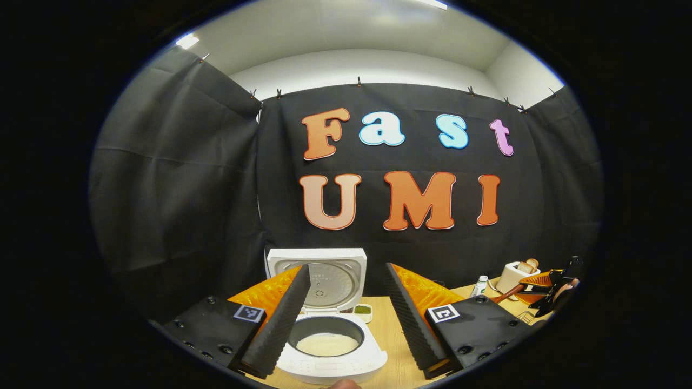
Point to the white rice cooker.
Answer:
(330, 346)

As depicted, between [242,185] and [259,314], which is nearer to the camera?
[259,314]

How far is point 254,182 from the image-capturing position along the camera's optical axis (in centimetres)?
86.9

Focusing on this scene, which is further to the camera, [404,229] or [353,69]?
[353,69]

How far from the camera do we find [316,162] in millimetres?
843

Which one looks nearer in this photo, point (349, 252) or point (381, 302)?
point (349, 252)

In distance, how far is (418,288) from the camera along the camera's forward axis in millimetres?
98

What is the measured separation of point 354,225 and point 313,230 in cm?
21.0

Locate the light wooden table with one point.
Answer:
[389, 335]

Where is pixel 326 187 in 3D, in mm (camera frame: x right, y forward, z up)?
(-90, 827, 47)

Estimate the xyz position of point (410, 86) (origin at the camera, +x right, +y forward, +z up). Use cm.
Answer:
(39.1, 79.5, 75.4)

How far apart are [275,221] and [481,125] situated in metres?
1.357

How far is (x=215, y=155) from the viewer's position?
1.873 feet

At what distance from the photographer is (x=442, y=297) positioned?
0.263 ft

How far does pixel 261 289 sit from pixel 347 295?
0.342 meters

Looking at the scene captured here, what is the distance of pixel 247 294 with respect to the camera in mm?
85

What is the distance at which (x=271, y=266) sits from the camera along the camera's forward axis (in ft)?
1.036

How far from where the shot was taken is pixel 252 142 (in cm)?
85.5

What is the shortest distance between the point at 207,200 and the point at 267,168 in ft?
1.383
